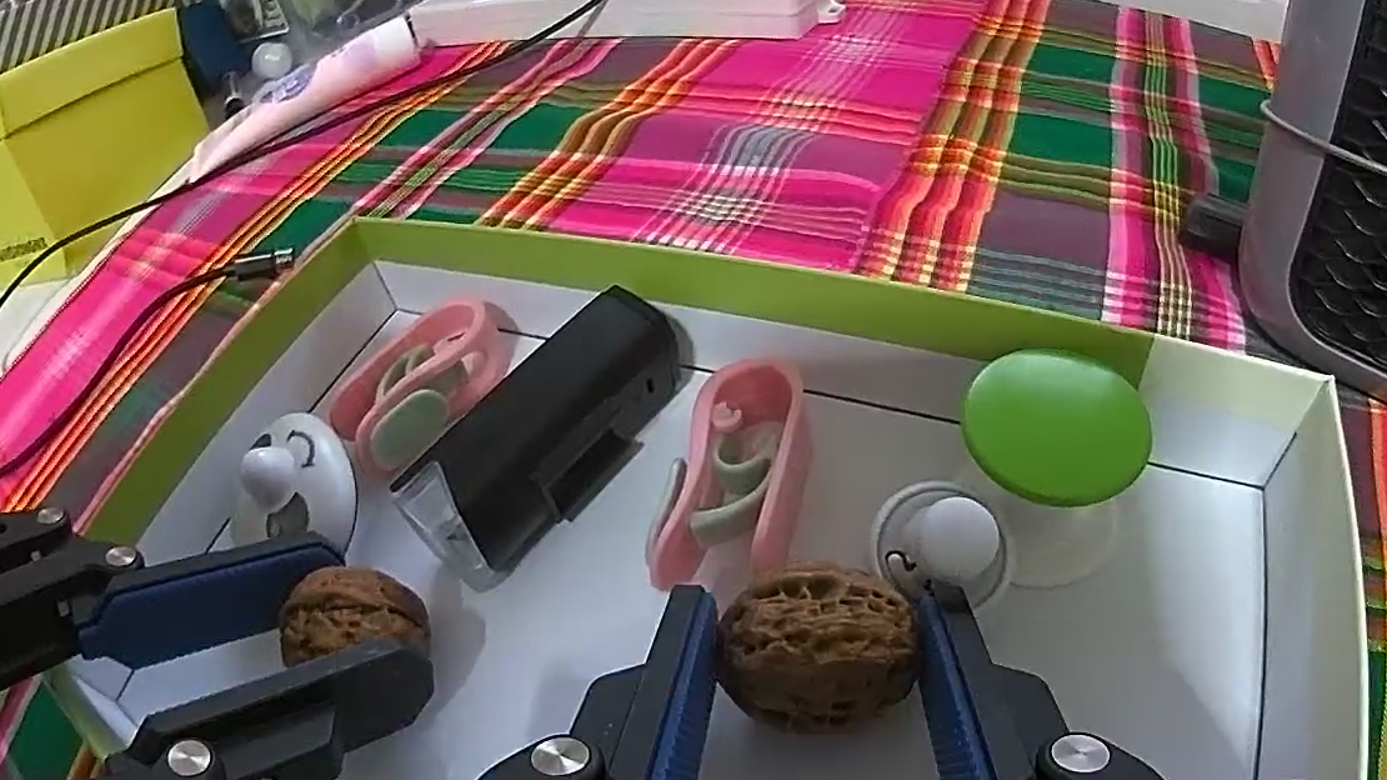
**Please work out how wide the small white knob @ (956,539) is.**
Probably around 1.5 centimetres.

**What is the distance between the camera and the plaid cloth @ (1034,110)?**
About 26.3 centimetres.

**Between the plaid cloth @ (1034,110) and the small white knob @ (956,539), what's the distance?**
Approximately 20.9 centimetres.

